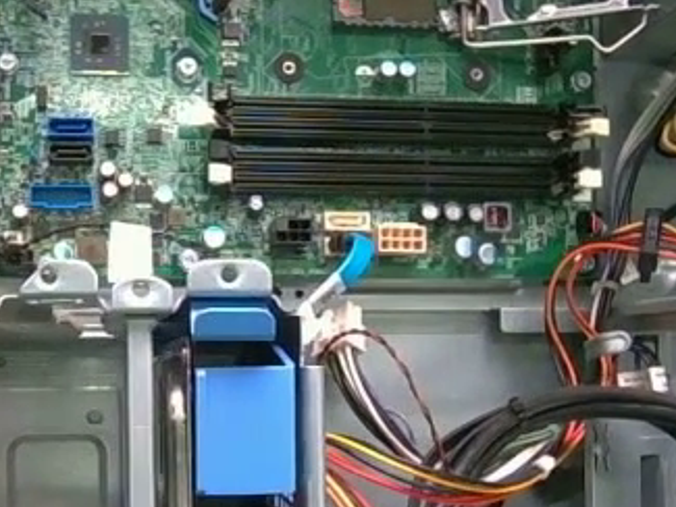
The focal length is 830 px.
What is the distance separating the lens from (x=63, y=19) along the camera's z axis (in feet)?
1.007

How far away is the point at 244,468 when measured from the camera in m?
0.164

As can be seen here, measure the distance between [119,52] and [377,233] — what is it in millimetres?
118

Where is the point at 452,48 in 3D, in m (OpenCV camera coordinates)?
(0.044, -0.080, 0.345)

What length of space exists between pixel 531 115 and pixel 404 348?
103 millimetres

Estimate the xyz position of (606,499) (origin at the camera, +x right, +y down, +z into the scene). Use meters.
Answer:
(0.092, 0.086, 0.293)

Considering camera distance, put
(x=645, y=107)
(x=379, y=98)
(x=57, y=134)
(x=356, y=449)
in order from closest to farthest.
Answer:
(x=356, y=449), (x=57, y=134), (x=379, y=98), (x=645, y=107)

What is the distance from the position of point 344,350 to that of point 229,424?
150mm

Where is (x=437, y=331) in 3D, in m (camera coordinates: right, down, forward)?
(0.039, 0.032, 0.341)

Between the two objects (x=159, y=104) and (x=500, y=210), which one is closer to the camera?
(x=159, y=104)

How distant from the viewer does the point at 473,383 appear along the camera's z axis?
1.124 ft

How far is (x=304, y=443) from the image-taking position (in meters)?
0.176

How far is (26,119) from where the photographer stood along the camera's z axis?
0.298 metres

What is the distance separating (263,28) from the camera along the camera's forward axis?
0.327 metres

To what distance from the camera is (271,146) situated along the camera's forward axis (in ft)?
1.037

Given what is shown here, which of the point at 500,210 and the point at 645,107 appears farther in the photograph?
the point at 645,107

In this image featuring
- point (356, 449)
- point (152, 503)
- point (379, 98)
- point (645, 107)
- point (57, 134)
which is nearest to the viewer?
point (152, 503)

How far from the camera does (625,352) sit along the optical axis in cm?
31.4

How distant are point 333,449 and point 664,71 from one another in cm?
22.5

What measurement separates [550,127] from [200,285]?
217mm

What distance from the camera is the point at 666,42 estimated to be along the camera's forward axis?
0.361 m

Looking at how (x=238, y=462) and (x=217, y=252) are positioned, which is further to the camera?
(x=217, y=252)

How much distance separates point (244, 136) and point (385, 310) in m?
0.089
